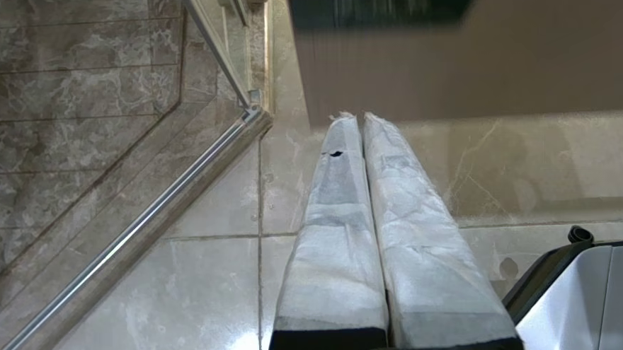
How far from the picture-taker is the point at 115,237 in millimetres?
587

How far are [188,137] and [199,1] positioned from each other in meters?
0.246

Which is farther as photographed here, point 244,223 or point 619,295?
point 244,223

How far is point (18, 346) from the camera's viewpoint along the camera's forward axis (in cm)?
56.6

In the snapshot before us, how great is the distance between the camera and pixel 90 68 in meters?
0.660

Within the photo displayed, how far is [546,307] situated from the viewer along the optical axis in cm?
36.7

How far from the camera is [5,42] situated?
0.674 m

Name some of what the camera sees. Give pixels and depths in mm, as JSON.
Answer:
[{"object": "floor tiles", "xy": [574, 175], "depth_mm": 628}]

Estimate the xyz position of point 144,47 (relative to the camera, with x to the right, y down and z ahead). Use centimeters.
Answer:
(-24.9, -19.0, 66.6)

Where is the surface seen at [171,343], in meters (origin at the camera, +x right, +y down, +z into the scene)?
(-0.179, 0.215, 0.590)

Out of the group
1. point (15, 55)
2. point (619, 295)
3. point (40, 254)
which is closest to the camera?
point (619, 295)

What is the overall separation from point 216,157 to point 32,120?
277 mm

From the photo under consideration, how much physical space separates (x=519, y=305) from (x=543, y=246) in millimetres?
264

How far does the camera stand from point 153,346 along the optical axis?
1.936ft

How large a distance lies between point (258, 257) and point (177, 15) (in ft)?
1.247

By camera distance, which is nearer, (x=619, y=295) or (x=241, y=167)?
(x=619, y=295)

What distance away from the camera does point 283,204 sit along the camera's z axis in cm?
62.7

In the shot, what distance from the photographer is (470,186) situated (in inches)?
24.77
